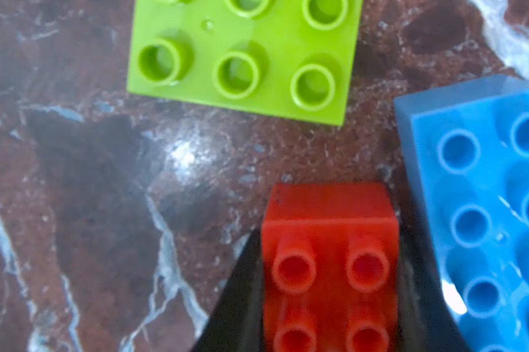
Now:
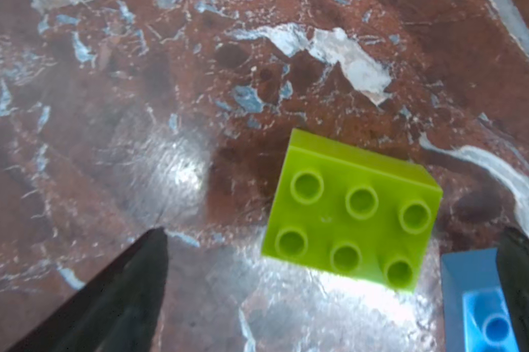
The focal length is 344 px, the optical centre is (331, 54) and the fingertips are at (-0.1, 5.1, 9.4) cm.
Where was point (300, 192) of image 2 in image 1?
out of view
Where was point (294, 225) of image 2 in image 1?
[157, 37]
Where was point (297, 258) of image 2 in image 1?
[170, 84]
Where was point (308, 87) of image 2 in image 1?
out of view
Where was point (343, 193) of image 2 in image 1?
out of view
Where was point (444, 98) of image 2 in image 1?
out of view
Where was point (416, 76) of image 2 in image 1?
out of view
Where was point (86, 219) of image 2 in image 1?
out of view
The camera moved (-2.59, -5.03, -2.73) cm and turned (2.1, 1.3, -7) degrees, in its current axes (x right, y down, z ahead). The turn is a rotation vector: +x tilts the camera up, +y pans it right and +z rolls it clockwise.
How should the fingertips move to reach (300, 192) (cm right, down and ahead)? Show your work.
Same point in image 1: out of view, so can't triangulate
Depth ≈ 9.8 cm
Right of the camera ≈ -0.9 cm
Down from the camera ≈ 3.7 cm
From the fingertips = (right, down, depth) - fingertips = (-0.9, 3.7, 9.8) - (-0.1, 5.1, 9.4) = (-0.8, -1.4, 0.4) cm
Would closing now pinch that exact spot? maybe
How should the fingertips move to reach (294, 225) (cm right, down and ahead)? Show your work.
Same point in image 1: (157, 37)
Lens distortion: small
Corrected for the turn = (157, 37) rotated by (-2.1, -1.3, 7) degrees = (150, 28)
Disparity in y = 28 - 225 = -197 px
Pixels from centre = 28 - 54 = -26 px
Depth = (focal length × move down - pixels from centre × move ahead) / disparity = (344 × (-5.03) - (-26) × (-2.73)) / (-197) = (-1730.32 - 70.98) / (-197) = -1801.3 / (-197) = 9.1 cm
Right of the camera ≈ -1.0 cm
Down from the camera ≈ 4.3 cm
From the fingertips = (right, down, depth) - fingertips = (-1.0, 4.3, 9.1) - (-0.1, 5.1, 9.4) = (-0.9, -0.8, -0.3) cm
Would closing now pinch that exact spot? yes
